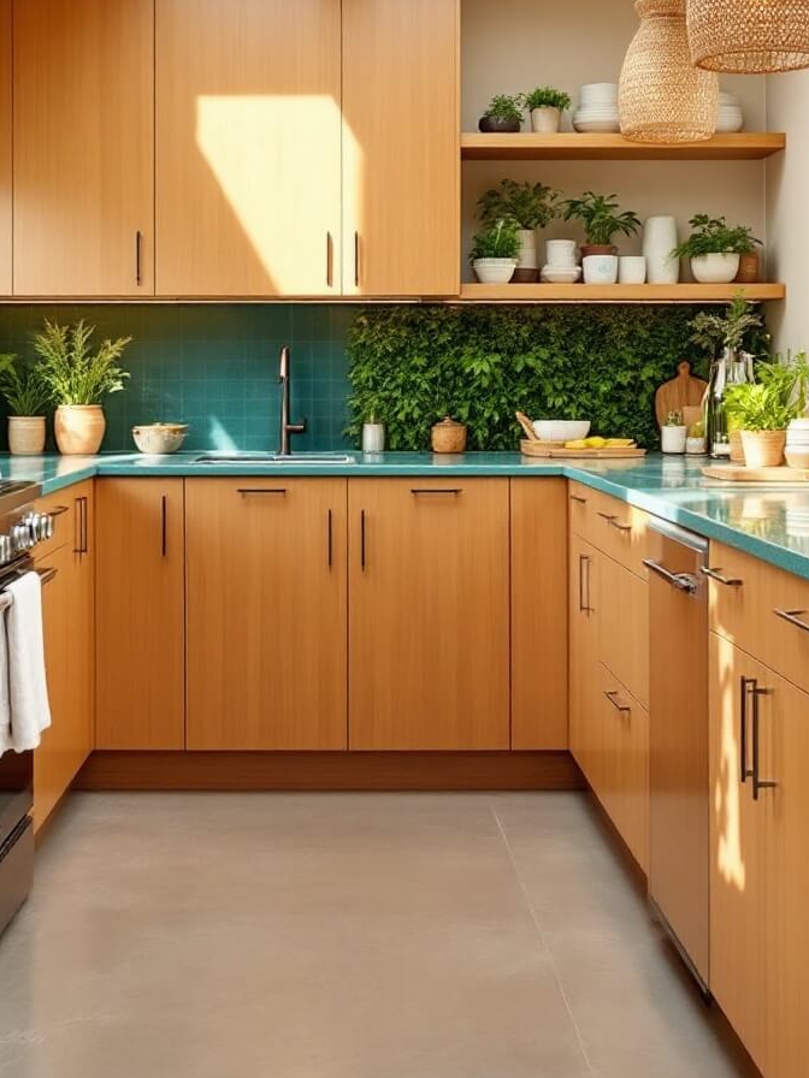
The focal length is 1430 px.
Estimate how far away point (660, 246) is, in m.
4.676
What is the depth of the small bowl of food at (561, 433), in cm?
452.3
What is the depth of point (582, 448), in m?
4.320
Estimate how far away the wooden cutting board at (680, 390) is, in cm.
473.8
